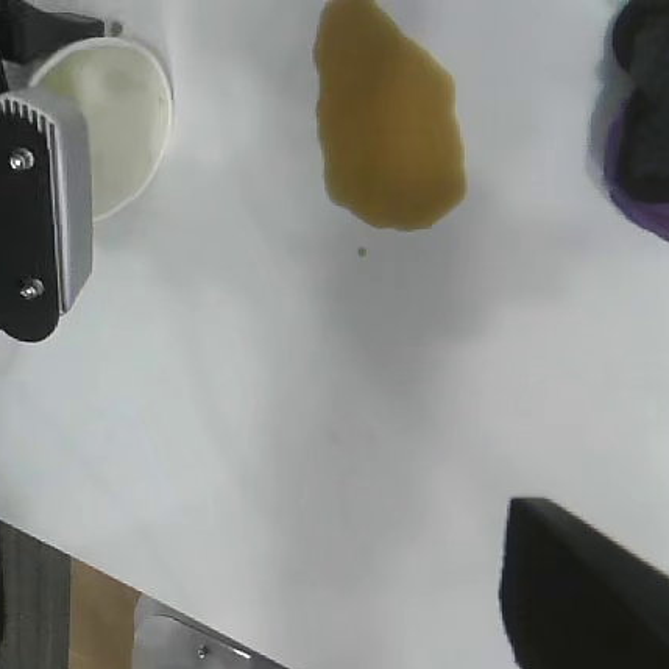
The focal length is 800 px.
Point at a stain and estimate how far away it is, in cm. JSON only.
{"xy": [390, 131], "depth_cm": 32.9}
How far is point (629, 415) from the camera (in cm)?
29.3
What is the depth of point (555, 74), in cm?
29.3
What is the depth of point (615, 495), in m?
0.30
